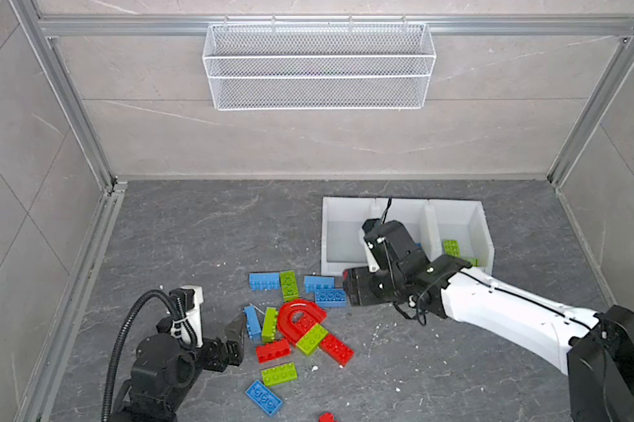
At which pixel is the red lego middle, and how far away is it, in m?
(341, 352), 0.915 m
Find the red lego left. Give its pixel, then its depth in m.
(277, 348), 0.919 m
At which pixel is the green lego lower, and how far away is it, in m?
(290, 369), 0.899 m
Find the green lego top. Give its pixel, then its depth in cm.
(288, 279), 101.7 cm
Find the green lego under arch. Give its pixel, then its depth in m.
(312, 339), 0.930 m
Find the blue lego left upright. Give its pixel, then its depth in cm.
(255, 329), 93.2 cm
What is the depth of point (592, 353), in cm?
45.9
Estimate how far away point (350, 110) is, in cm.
110.4
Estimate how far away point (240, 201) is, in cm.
118.6
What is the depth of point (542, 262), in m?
1.073
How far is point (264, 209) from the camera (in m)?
1.171
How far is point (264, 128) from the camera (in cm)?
116.1
